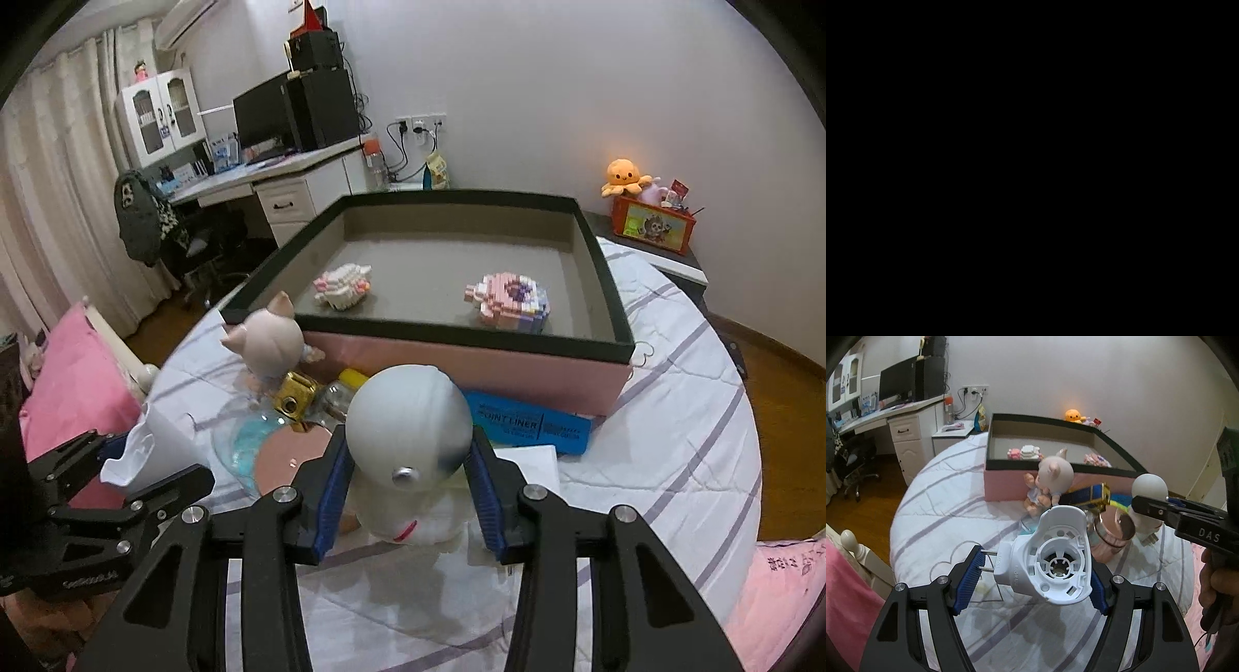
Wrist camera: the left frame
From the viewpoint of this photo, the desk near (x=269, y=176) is 1048mm away.
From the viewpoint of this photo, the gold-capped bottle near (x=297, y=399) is 139mm away.
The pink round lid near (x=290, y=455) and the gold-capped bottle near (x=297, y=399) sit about 26mm from each other.
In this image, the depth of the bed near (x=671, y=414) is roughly 155mm.
